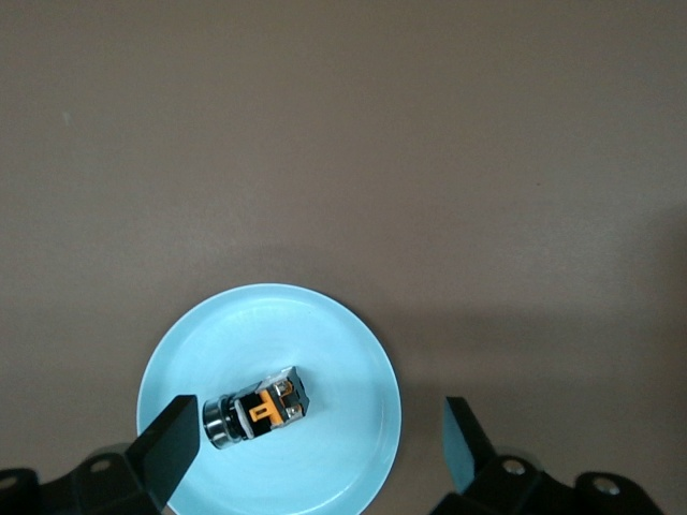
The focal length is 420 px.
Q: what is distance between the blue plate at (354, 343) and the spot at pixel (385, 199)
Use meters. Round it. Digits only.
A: 0.11
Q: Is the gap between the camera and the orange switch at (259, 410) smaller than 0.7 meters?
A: yes
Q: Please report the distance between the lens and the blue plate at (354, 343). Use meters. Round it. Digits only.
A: 0.30
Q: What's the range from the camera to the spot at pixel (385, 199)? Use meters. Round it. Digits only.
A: 0.32
